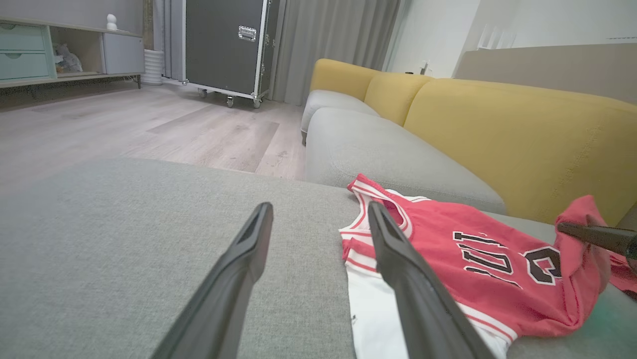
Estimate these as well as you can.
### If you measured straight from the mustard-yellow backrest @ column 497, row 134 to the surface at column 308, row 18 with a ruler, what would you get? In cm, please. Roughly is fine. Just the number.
309

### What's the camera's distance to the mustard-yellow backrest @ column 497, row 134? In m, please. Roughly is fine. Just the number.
0.85

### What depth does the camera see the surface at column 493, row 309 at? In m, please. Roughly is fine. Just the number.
0.23

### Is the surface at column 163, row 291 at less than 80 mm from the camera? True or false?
false

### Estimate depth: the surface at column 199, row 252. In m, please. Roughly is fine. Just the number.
0.23

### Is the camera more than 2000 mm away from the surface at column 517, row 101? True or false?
false

